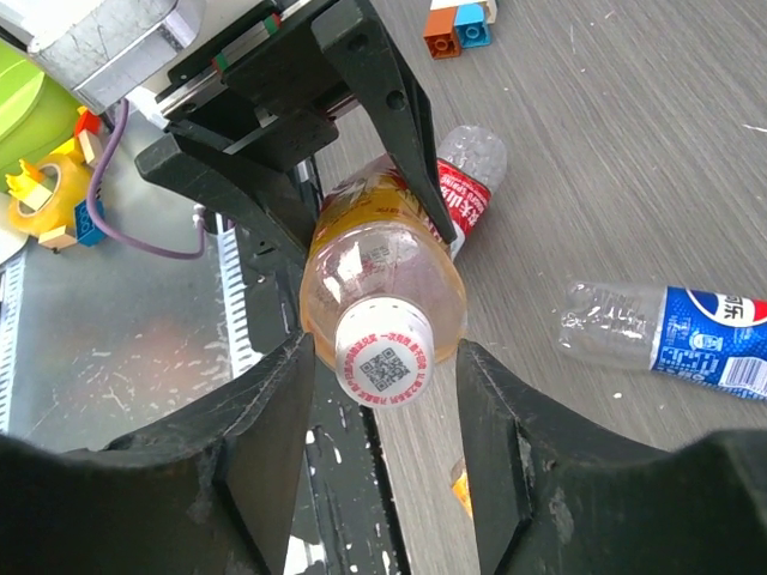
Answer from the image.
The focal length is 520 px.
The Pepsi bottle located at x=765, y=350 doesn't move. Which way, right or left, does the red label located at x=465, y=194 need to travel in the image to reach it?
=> Right.
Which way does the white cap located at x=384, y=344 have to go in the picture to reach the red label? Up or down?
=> Up.
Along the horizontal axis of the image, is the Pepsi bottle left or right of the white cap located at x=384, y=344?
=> Right.
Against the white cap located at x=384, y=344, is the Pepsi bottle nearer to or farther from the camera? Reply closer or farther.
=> Farther.
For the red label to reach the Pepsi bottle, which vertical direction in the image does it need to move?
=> Down.
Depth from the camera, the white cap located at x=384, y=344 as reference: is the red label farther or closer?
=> Farther.
